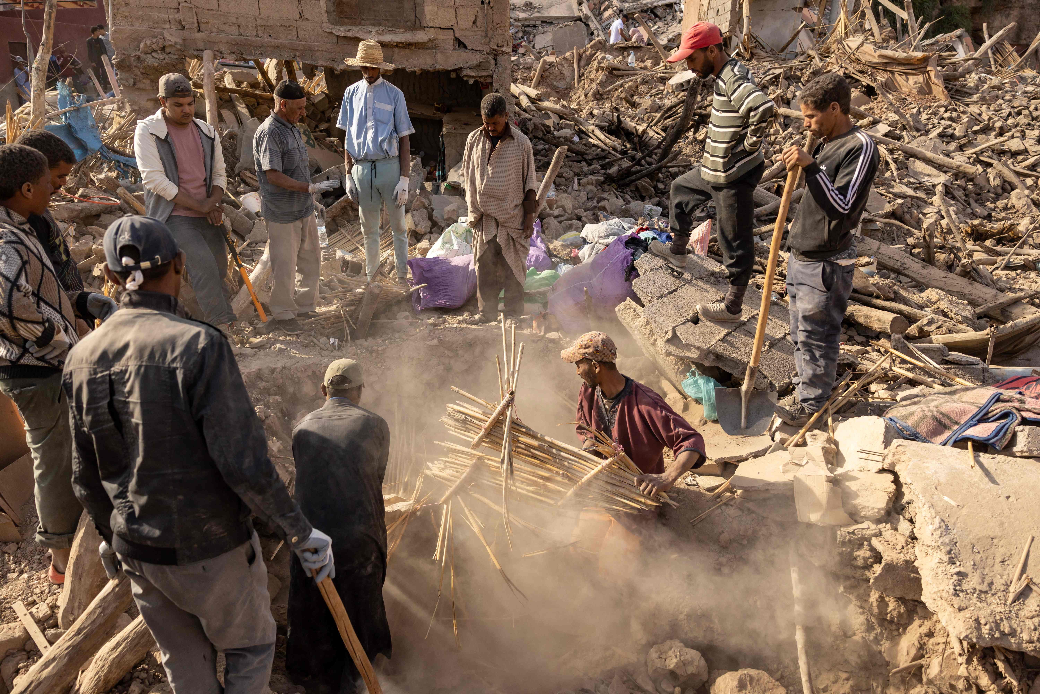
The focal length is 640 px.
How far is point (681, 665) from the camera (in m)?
3.297
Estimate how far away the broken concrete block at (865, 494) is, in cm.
346.9
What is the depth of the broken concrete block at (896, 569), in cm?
331.4
